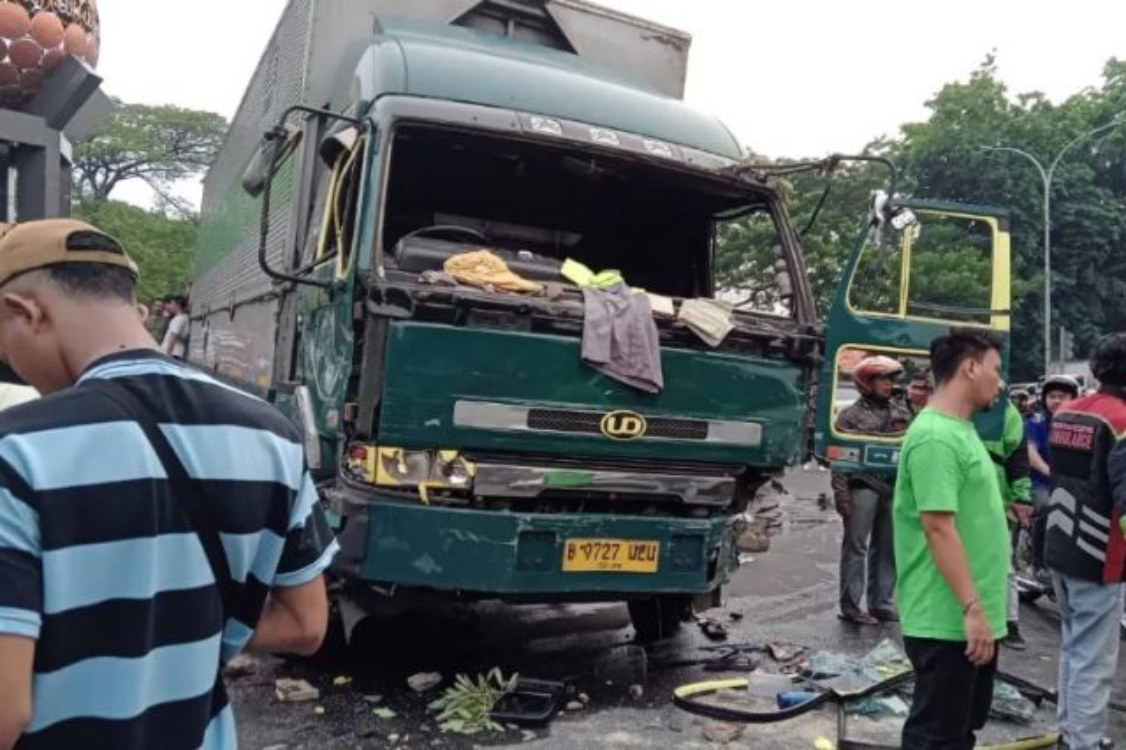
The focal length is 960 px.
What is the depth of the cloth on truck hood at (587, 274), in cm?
446.1
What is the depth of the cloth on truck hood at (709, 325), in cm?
436.3
